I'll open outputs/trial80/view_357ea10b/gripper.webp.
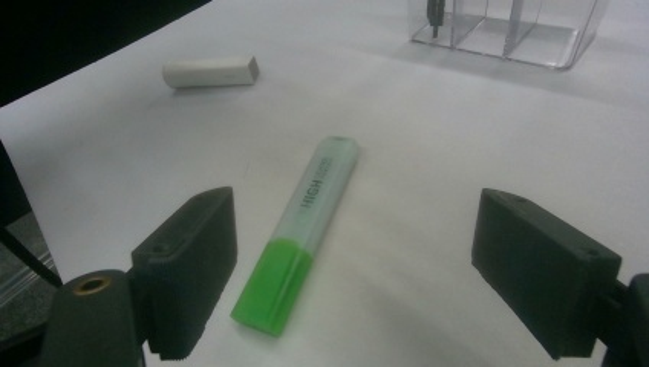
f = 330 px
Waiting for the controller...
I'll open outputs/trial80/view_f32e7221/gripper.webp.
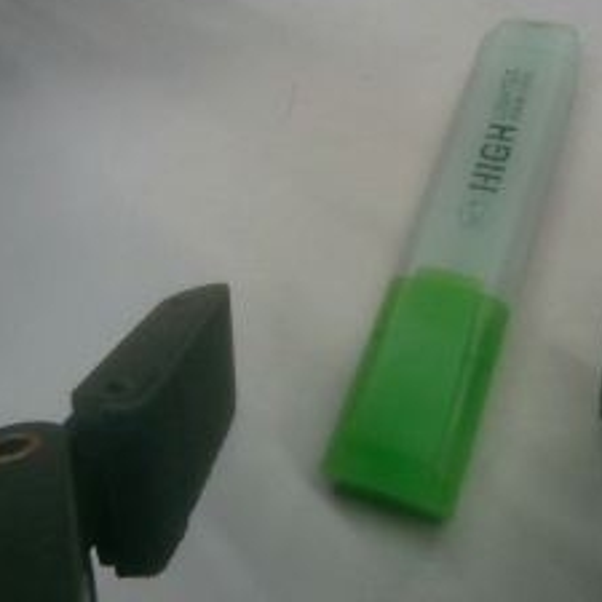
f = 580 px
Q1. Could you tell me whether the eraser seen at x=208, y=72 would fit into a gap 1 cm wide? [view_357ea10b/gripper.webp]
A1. no

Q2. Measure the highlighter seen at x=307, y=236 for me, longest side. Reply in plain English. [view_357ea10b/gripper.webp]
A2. Roughly 11.6 cm.

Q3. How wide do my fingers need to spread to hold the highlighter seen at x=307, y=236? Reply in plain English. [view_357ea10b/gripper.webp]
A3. 2.4 cm

